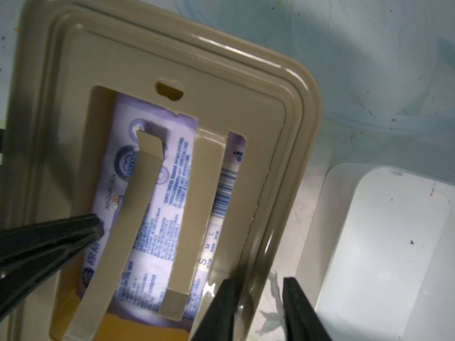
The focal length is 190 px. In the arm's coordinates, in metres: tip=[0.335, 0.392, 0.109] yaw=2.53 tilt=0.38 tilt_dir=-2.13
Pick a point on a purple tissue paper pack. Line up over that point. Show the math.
Purple tissue paper pack: at (168, 207)
Going straight down, the gripper lands at: (255, 285)
Error right in the picture: about -0.052 m
Error up in the picture: about 0.032 m
Picture right, in the arm's axes = (cos(yaw), sin(yaw)) = (cos(2.53), sin(2.53)) = (-0.819, 0.574)
Picture up, in the arm's axes = (-sin(yaw), cos(yaw)) = (-0.574, -0.819)
Move = error right * picture right + error up * picture up = -0.052 * (-0.819, 0.574) + 0.032 * (-0.574, -0.819) = (0.024, -0.056) m
New position = tip + move = (0.335, 0.392) + (0.024, -0.056) = (0.359, 0.336) m
Distance to move = sqrt(0.024^2 + (-0.056)^2) = 0.061 m
Already lined up (within 0.02 m)? 0.061 >= 0.02, so no
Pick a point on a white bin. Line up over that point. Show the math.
White bin: at (392, 236)
Going straight down, the gripper lands at: (255, 285)
Error right in the picture: about 0.132 m
Error up in the picture: about -0.010 m (measured parallel to the ground, though from here the point appears above the landing spot)
Picture right, in the arm's axes = (cos(yaw), sin(yaw)) = (cos(2.53), sin(2.53)) = (-0.819, 0.574)
Picture up, in the arm's axes = (-sin(yaw), cos(yaw)) = (-0.574, -0.819)
Move = error right * picture right + error up * picture up = 0.132 * (-0.819, 0.574) + (-0.010) * (-0.574, -0.819) = (-0.102, 0.084) m
New position = tip + move = (0.335, 0.392) + (-0.102, 0.084) = (0.233, 0.476) m
Distance to move = sqrt((-0.102)^2 + 0.084^2) = 0.132 m
Already lined up (within 0.02 m)? 0.132 >= 0.02, so no
